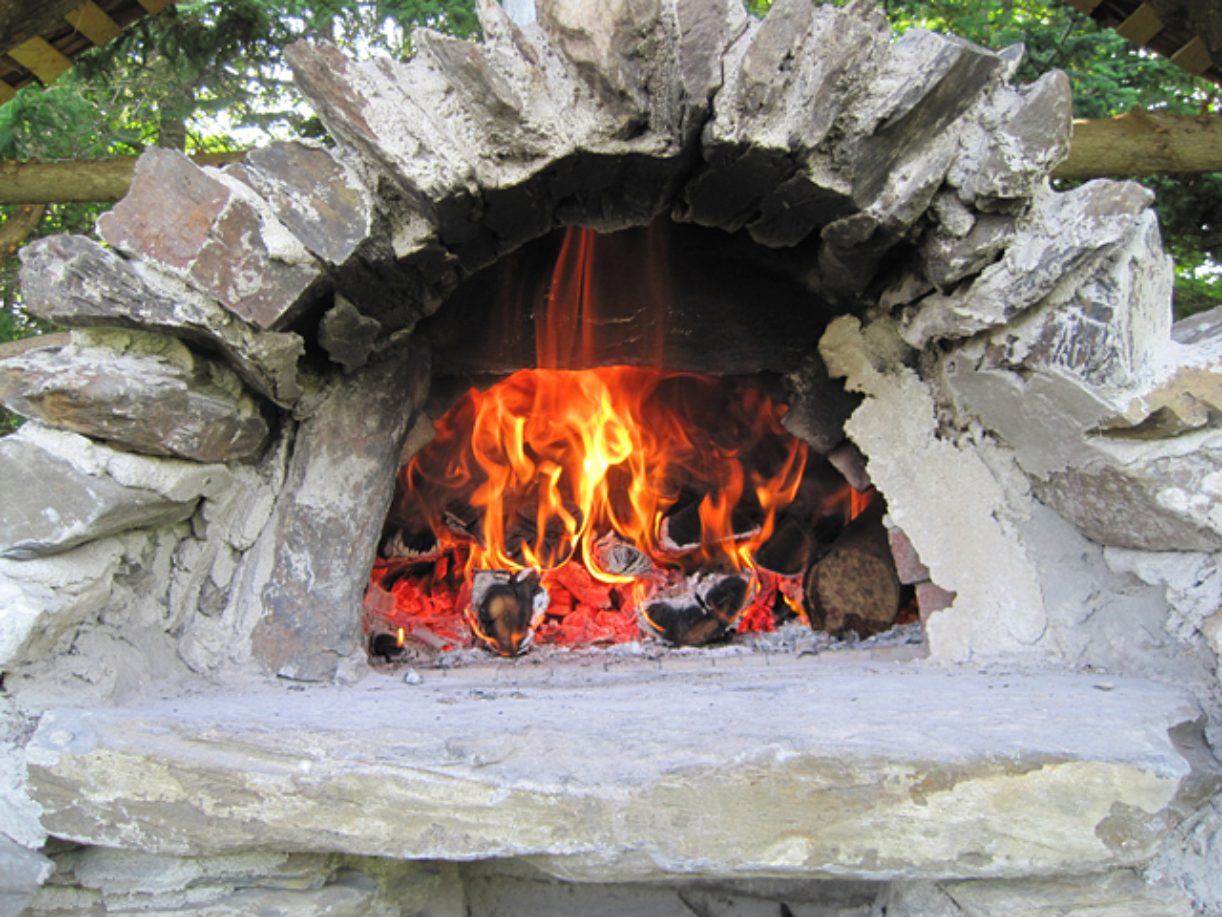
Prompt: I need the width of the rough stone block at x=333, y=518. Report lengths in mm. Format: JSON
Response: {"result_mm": 111}

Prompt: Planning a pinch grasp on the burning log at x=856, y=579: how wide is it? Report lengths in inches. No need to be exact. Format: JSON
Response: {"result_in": 4}

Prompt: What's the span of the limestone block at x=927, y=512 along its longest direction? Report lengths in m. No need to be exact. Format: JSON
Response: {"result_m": 0.40}

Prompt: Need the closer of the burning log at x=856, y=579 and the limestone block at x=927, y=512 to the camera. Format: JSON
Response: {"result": "limestone block"}

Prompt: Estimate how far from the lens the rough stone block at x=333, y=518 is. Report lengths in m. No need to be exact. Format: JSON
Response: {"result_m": 1.14}

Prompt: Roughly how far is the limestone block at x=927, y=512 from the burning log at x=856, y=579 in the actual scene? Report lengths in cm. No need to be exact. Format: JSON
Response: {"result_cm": 21}

